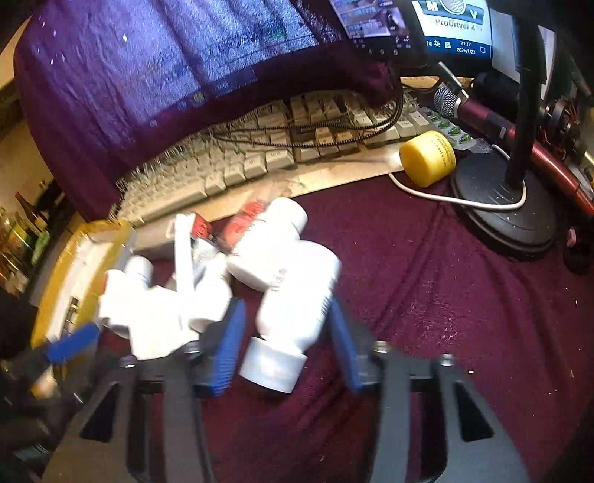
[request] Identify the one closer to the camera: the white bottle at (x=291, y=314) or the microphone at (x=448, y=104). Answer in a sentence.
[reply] In the comparison between the white bottle at (x=291, y=314) and the microphone at (x=448, y=104), the closer to the camera is the white bottle.
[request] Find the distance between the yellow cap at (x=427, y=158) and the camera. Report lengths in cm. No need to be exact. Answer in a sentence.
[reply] Measured from the camera, the yellow cap at (x=427, y=158) is 13cm away.
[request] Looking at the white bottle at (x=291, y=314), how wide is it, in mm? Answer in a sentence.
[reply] To grasp the white bottle at (x=291, y=314), the gripper must open about 33mm.
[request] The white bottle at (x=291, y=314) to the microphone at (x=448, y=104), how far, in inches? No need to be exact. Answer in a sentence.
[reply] The direct distance between the white bottle at (x=291, y=314) and the microphone at (x=448, y=104) works out to 11in.
